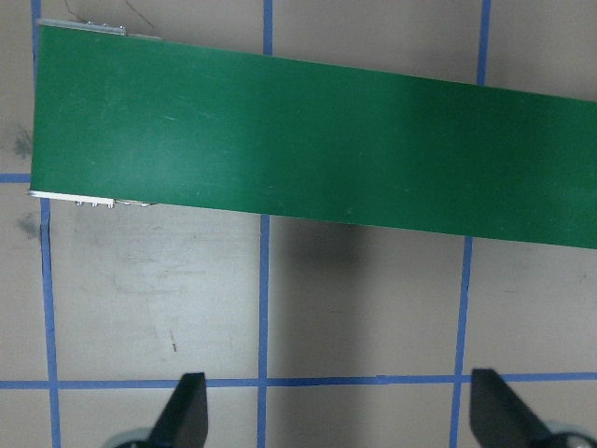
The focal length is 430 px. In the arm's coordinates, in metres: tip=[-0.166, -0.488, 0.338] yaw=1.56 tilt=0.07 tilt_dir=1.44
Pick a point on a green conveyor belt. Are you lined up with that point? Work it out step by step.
Green conveyor belt: at (145, 120)
Spot straight below the gripper: (292, 242)
Offset right in the image ~ -0.139 m
Offset up in the image ~ 0.130 m
Image right, in the arm's axes = (cos(yaw), sin(yaw)) = (cos(1.56), sin(1.56)) = (0.011, 1.000)
Image up, in the arm's axes = (-sin(yaw), cos(yaw)) = (-1.000, 0.011)
Move = offset right * image right + offset up * image up = -0.139 * (0.011, 1.000) + 0.130 * (-1.000, 0.011) = (-0.132, -0.138) m
Goal = tip + move = (-0.166, -0.488) + (-0.132, -0.138) = (-0.298, -0.626) m
Length of the move = sqrt((-0.132)**2 + (-0.138)**2) = 0.191 m
Lined up (within 0.02 m)? 0.191 >= 0.02, so no
